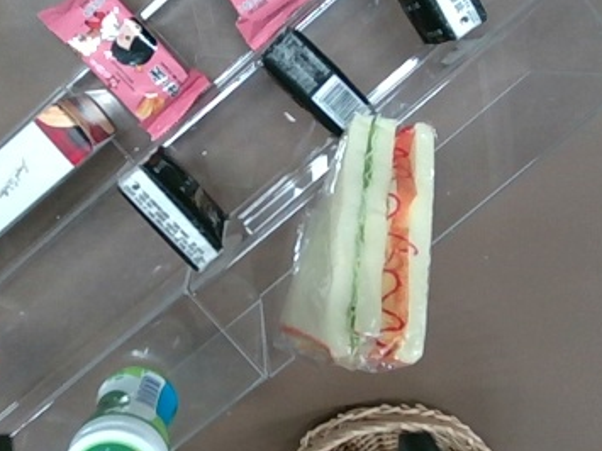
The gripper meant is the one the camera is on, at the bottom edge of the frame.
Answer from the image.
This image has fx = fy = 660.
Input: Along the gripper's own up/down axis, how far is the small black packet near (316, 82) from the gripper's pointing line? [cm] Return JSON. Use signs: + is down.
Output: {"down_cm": -10.1}
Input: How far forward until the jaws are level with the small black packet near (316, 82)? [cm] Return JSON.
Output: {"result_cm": 24.6}
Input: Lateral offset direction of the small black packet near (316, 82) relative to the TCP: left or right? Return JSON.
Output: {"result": "right"}
